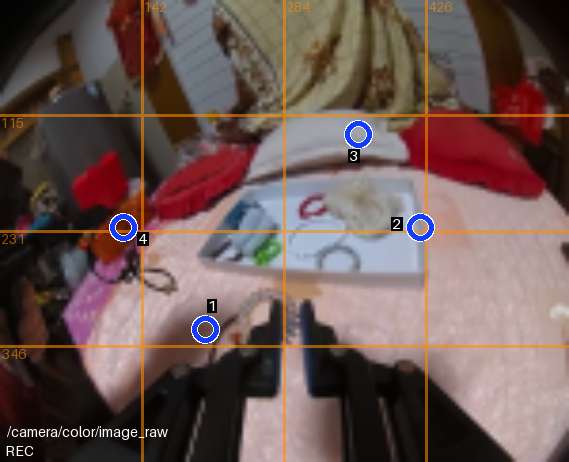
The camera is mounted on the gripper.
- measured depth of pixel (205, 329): 27.5 cm
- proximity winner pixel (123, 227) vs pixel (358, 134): pixel (358, 134)
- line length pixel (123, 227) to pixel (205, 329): 57.8 cm
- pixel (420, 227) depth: 25.8 cm
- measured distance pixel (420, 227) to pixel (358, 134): 27.4 cm
